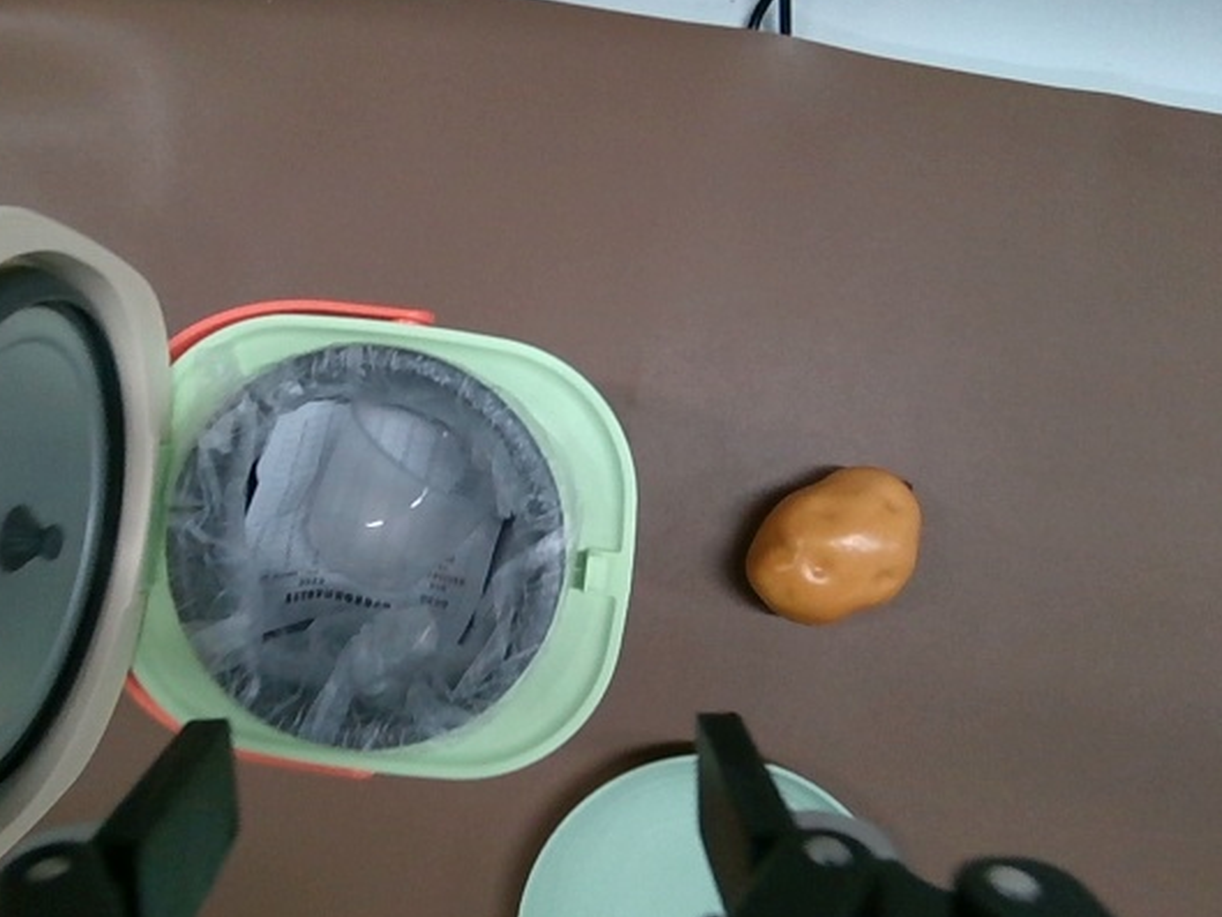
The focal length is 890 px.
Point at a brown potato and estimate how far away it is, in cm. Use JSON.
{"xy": [832, 543], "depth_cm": 42.7}
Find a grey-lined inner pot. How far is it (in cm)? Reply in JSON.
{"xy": [361, 539], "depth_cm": 31.1}
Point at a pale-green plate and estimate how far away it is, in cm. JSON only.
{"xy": [650, 885], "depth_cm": 46.3}
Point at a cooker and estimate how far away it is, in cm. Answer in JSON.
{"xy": [592, 481], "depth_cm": 30.7}
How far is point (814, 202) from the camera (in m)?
0.491
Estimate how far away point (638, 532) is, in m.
0.483
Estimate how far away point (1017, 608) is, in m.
0.476
